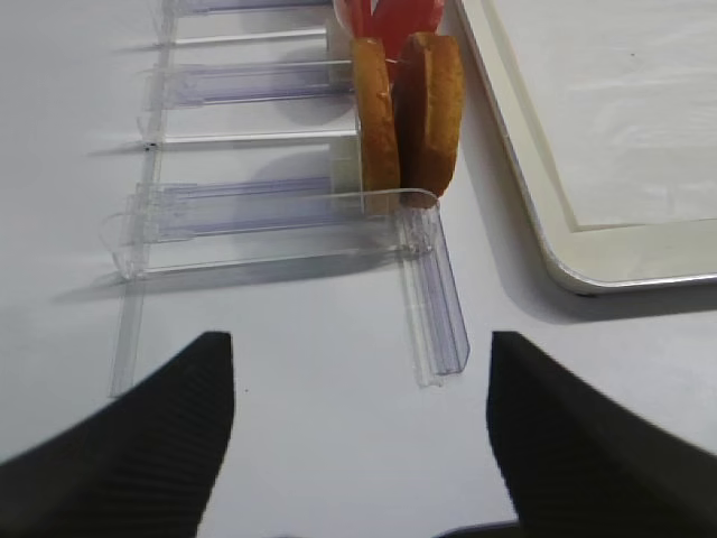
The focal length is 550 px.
3D dist the tray near column 527, row 168 to the red tomato slices near column 387, row 17: 14 cm
the white worktop near column 280, row 336 depth (from camera): 30 cm
3D dist the spot at pixel column 592, row 169 to the white worktop near column 280, row 336: 23 cm
